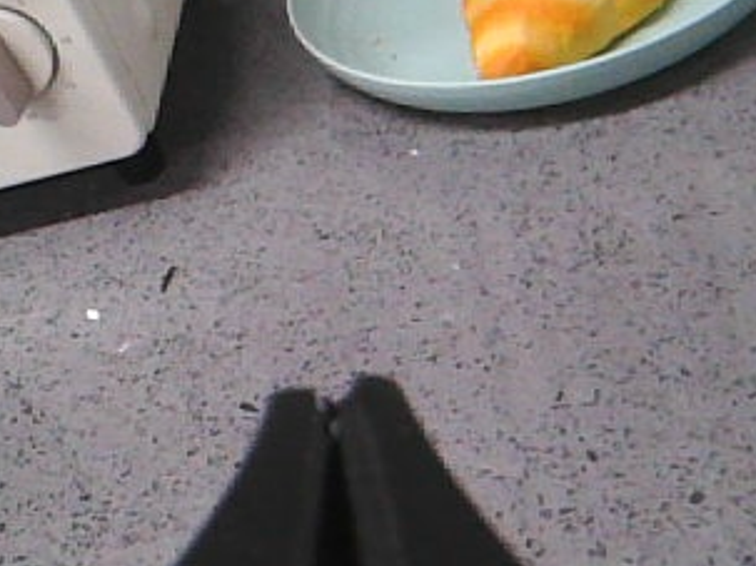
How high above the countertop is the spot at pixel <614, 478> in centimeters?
approximately 0.0 centimetres
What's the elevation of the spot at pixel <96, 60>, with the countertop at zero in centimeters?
approximately 6.6 centimetres
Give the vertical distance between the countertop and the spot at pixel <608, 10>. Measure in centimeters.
approximately 2.0 centimetres
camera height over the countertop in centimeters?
approximately 25.7 centimetres
